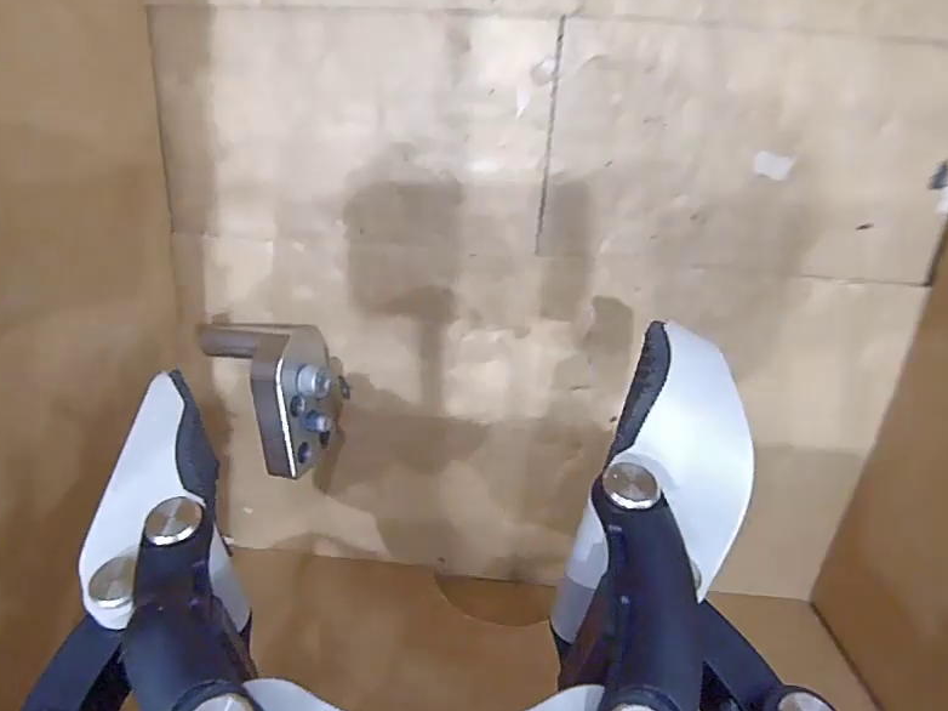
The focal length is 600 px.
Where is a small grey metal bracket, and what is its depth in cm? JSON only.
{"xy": [293, 413], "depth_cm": 16.6}
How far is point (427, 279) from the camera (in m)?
0.17
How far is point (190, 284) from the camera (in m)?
0.18
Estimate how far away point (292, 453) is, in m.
0.17
